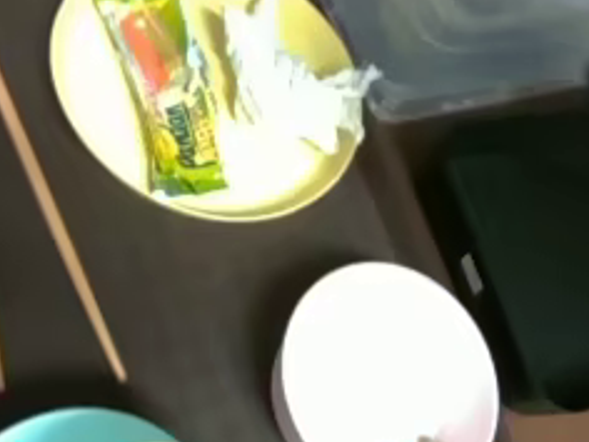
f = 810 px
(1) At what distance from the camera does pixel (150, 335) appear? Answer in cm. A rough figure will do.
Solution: That's 41 cm.
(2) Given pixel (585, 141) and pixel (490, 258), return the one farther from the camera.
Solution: It would be pixel (585, 141).
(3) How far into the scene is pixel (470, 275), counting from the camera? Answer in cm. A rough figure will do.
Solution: It's roughly 48 cm from the lens.
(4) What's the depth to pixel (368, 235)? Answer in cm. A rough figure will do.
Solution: Depth: 48 cm.
